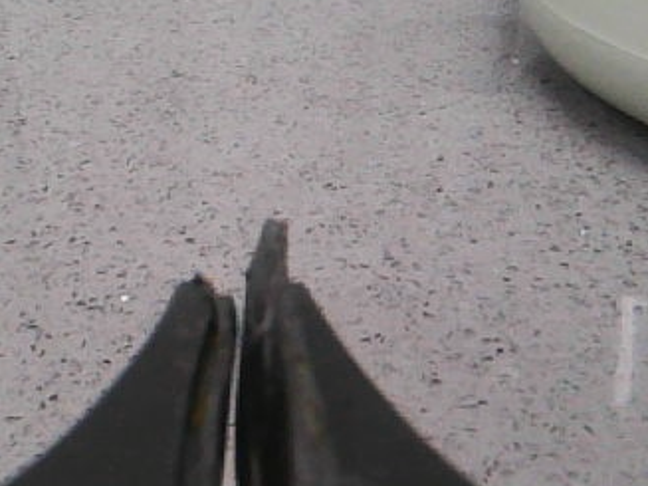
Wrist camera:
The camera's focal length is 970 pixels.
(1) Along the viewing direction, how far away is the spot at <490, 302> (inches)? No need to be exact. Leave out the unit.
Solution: 10
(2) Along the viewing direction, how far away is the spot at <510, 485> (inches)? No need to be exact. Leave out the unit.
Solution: 8
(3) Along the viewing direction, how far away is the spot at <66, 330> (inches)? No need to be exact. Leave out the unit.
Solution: 9
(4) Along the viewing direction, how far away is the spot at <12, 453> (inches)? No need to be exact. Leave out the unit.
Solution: 8
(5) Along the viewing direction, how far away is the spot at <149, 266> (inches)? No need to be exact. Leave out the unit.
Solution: 10
